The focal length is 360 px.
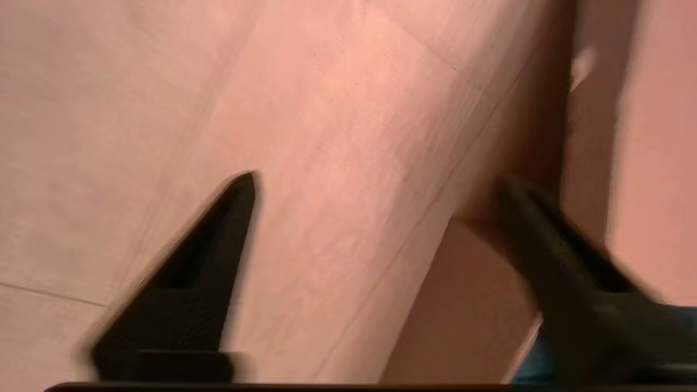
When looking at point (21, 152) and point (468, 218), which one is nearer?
point (21, 152)

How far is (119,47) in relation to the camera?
25.4 centimetres

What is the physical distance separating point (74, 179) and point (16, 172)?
0.118 feet

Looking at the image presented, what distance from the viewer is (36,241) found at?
11.26 inches

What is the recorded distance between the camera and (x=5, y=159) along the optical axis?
0.259 metres

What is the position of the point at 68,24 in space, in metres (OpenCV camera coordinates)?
(-0.193, -0.121, 0.240)

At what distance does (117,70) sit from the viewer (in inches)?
10.19

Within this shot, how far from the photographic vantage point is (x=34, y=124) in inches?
10.07

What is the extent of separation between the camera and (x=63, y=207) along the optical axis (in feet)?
0.929

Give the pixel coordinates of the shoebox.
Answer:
[469,305]

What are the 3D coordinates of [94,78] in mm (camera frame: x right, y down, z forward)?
(-186, -89, 256)

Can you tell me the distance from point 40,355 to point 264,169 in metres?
0.270

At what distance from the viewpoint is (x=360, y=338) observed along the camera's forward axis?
0.393 metres

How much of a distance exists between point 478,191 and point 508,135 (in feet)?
0.202

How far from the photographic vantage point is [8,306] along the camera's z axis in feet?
0.975

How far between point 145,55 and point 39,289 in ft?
0.725

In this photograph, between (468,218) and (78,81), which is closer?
(78,81)
